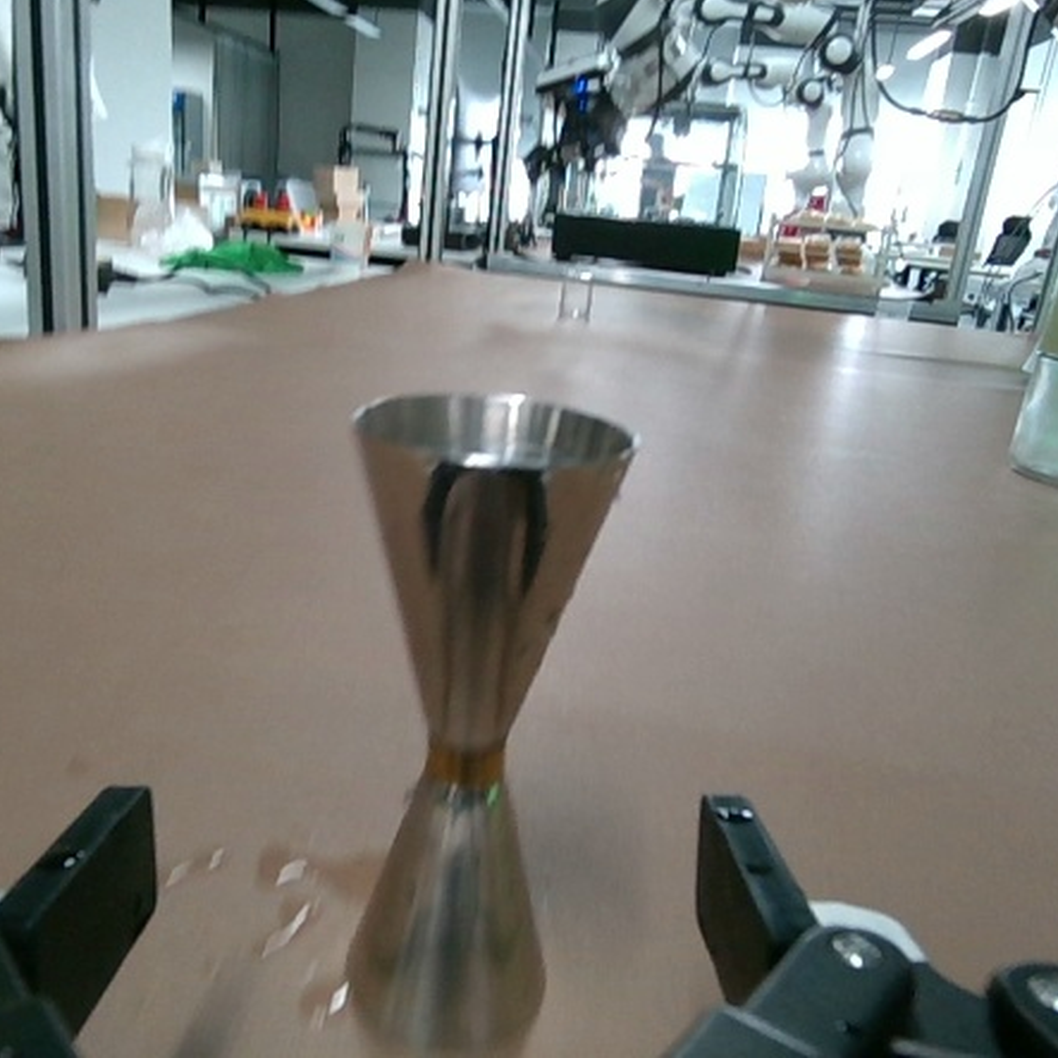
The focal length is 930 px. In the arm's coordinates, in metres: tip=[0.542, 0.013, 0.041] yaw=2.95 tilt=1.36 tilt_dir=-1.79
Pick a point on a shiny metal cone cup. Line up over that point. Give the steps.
Shiny metal cone cup: at (493, 490)
Where the gripper would land: (429, 845)
Offset right in the image ≈ 0.006 m
Offset up in the image ≈ -0.005 m, after correcting for the viewing angle (in raw pixels, the point is above the landing spot)
Image right, in the arm's axes = (cos(yaw), sin(yaw)) = (cos(2.95), sin(2.95)) = (-0.982, 0.190)
Image up, in the arm's axes = (-sin(yaw), cos(yaw)) = (-0.190, -0.982)
Move = offset right · image right + offset up · image up = 0.006 · (-0.982, 0.190) + (-0.005) · (-0.190, -0.982) = (-0.005, 0.006) m
Target = tip + move = (0.542, 0.013) + (-0.005, 0.006) = (0.537, 0.019) m
Distance to move = √((-0.005)² + 0.006²) = 0.008 m
Lined up before the move (within 0.02 m)? 0.008 < 0.02, so yes
